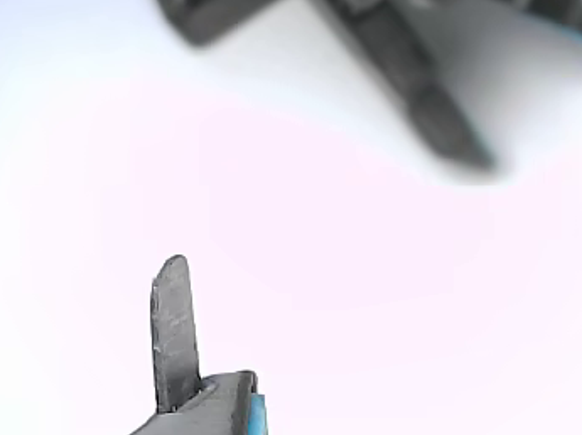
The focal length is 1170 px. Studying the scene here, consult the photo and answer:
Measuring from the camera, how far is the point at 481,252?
431 mm

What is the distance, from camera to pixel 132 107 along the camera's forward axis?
54.3 centimetres

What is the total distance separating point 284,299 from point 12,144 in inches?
7.47

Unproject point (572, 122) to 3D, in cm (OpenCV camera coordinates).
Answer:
(10.8, -3.6, 43.8)

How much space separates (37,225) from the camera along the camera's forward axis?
0.538 meters

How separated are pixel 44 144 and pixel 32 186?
0.075 ft

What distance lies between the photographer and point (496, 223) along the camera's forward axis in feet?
1.421

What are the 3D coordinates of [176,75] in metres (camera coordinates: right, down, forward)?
(-0.054, -0.066, 0.539)

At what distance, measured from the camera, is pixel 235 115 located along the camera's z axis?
513 millimetres

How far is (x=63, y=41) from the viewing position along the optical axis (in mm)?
586

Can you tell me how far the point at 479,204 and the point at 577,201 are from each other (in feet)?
0.127

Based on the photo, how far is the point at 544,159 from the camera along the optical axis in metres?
0.436

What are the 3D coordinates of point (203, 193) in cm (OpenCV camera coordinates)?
(-3.8, -1.0, 50.2)

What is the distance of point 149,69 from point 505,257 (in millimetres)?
209

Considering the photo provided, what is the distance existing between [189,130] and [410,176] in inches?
4.45

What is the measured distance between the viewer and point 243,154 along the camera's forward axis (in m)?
0.501

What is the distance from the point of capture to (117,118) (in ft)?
1.785

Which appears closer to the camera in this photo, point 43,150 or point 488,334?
point 488,334
